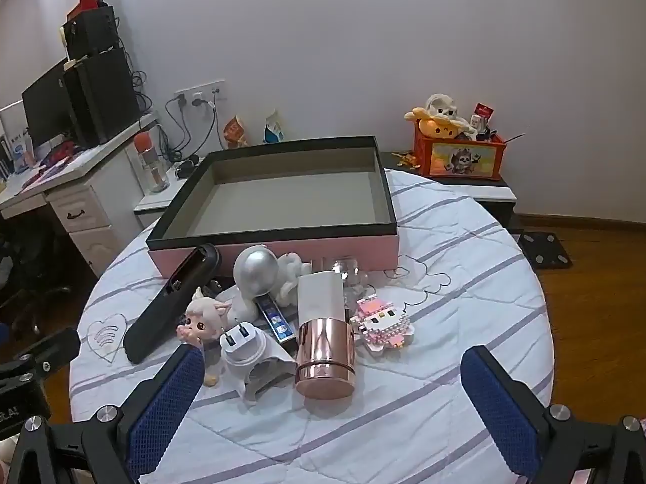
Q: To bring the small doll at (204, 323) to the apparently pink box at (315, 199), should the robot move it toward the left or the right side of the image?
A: Right
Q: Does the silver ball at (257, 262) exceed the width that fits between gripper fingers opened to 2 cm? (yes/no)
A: Yes
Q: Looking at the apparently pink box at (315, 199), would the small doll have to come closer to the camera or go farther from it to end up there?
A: Farther
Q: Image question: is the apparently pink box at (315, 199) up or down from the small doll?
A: Up
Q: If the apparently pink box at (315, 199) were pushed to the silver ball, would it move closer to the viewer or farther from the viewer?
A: Closer
